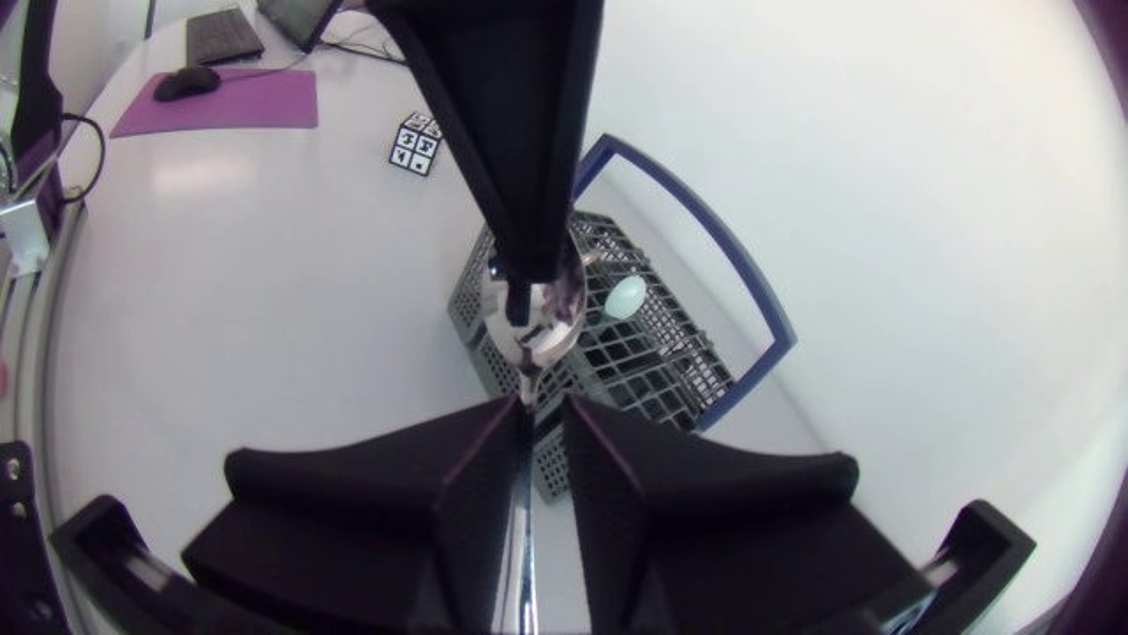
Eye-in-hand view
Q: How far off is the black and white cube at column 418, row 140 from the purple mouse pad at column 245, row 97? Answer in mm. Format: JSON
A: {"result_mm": 325}
